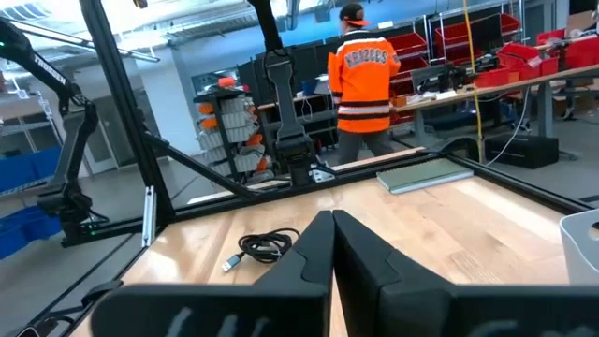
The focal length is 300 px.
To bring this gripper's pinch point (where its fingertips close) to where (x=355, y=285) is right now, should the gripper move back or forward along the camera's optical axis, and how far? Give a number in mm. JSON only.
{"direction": "back", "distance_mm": 34}

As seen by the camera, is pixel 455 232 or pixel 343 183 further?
pixel 343 183

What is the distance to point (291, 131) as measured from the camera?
0.74 meters

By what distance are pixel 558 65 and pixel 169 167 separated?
16.979 ft

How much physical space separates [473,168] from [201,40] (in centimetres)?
514.9

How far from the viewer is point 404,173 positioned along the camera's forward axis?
2.287 ft

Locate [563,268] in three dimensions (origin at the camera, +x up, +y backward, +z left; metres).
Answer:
(-0.106, -0.328, -0.287)

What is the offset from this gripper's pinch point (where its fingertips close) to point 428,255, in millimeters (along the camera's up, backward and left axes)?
(-95, -296, -160)

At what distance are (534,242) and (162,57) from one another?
5490mm

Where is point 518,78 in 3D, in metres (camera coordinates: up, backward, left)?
(0.721, -2.337, -1.691)

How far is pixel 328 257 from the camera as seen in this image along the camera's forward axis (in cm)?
7.0

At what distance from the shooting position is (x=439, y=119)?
3.03m

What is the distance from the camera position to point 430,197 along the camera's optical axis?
0.57m

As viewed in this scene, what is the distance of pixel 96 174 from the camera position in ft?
17.38

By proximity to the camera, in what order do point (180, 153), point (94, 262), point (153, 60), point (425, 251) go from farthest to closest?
point (153, 60)
point (94, 262)
point (180, 153)
point (425, 251)

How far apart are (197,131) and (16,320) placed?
1807mm

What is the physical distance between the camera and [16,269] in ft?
9.09

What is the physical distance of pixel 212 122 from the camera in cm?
268.9

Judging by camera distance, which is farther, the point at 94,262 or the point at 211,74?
the point at 211,74

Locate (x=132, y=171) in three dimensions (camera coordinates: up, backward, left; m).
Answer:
(-0.019, -5.415, 3.026)

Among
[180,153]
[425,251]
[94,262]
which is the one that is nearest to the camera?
[425,251]

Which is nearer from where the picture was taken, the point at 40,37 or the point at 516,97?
the point at 516,97

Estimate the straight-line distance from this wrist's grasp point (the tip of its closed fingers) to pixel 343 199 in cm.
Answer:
55.7

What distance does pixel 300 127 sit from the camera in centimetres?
73.8

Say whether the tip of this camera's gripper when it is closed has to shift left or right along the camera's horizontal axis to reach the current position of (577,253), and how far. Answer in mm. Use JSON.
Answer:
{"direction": "right", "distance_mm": 226}

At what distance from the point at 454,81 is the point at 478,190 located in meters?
2.38

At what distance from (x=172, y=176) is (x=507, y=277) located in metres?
4.83
